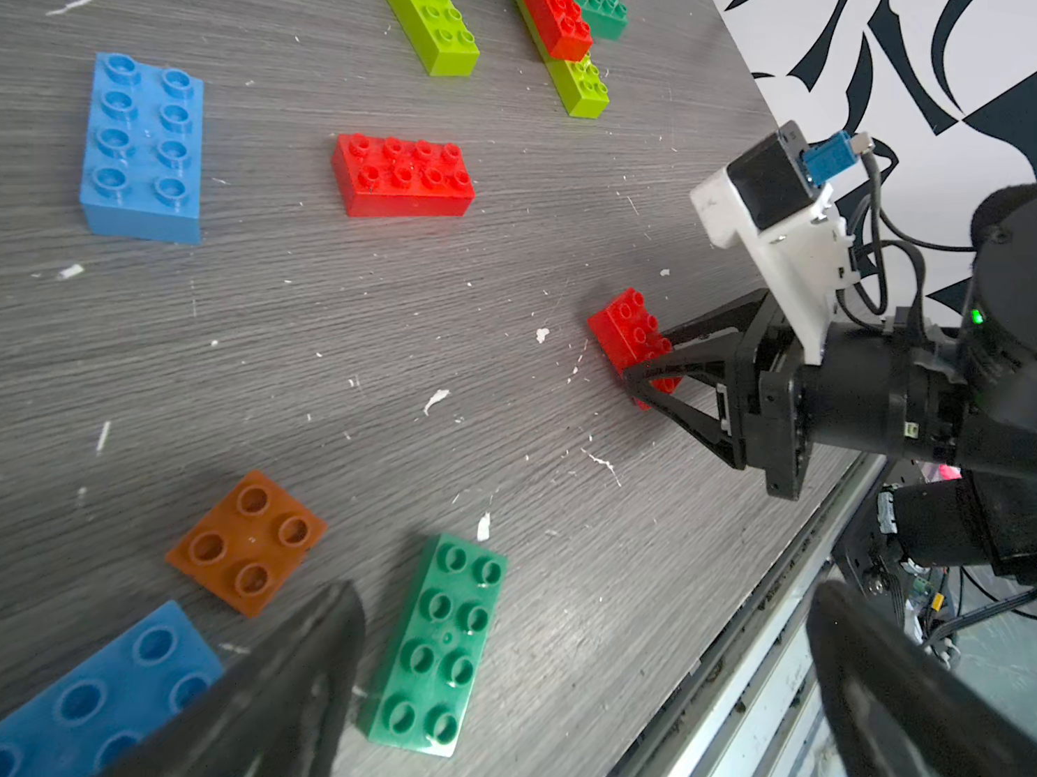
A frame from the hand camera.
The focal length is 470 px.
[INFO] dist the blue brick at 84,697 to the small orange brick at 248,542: 4.5cm
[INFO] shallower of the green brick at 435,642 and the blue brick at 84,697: the blue brick
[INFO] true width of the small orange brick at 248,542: 3.1cm
